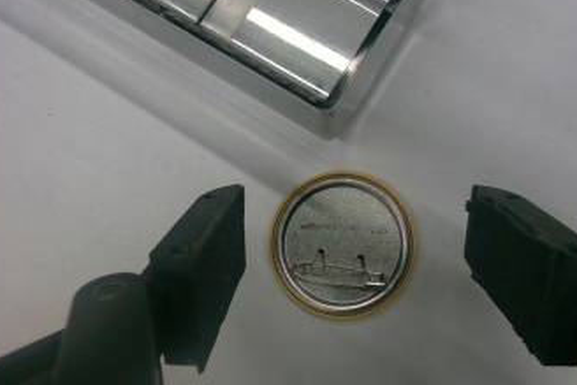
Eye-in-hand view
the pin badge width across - 4.3 centimeters
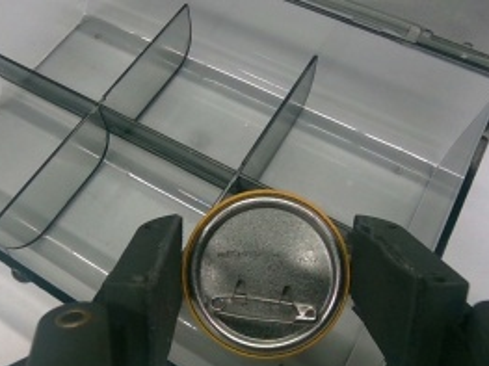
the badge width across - 3.7 centimeters
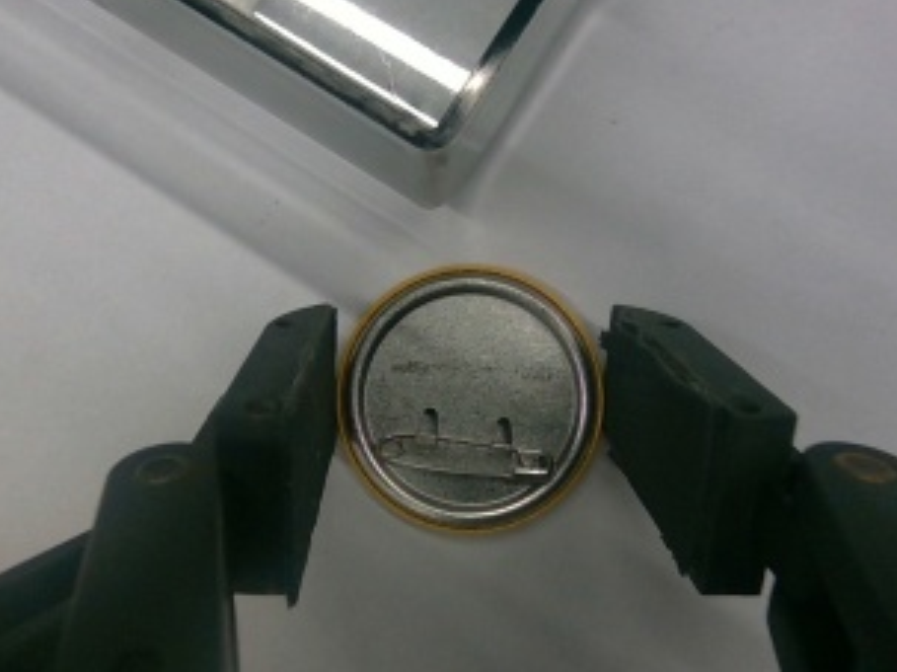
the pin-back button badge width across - 3.7 centimeters
